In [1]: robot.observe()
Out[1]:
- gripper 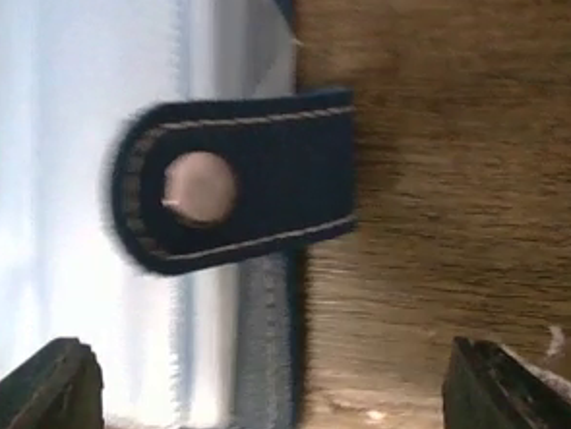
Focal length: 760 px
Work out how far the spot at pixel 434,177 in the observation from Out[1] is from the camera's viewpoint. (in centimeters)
12.3
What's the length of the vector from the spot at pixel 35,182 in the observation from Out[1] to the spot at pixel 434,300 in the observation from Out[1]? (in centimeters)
7.1
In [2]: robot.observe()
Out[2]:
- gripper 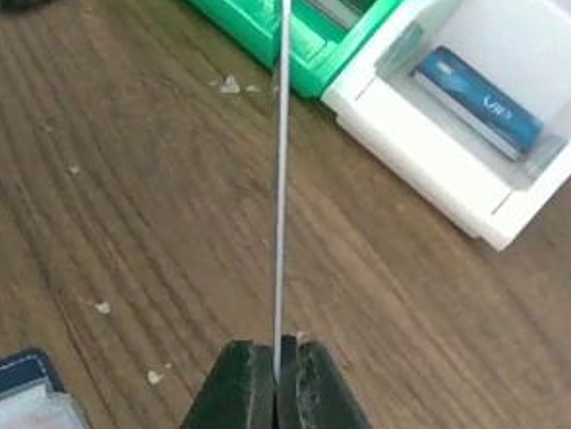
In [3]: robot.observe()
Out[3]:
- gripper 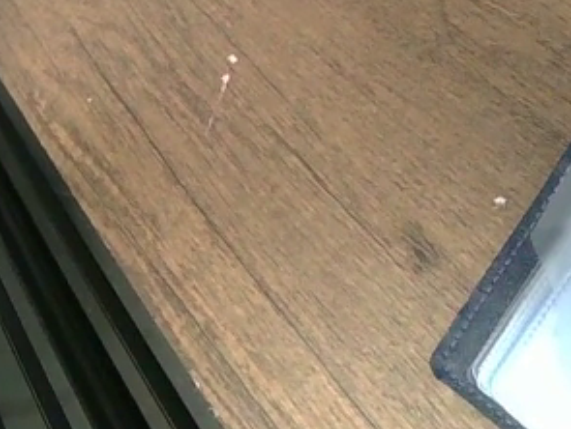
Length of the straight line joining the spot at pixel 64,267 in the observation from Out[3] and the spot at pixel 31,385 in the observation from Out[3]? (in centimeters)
4.8
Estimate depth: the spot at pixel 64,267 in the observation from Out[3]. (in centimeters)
32.3
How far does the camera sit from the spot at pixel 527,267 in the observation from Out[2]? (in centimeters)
42.8
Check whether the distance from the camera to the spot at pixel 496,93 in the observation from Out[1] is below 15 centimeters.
Yes.
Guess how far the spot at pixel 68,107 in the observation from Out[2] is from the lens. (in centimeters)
34.9
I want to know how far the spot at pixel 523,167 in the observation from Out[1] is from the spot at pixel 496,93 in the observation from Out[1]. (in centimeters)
1.2
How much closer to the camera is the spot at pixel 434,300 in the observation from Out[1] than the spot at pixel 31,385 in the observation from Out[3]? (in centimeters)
18.4
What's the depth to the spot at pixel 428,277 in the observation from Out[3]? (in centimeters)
22.5
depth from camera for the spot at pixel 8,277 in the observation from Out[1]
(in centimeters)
13.8
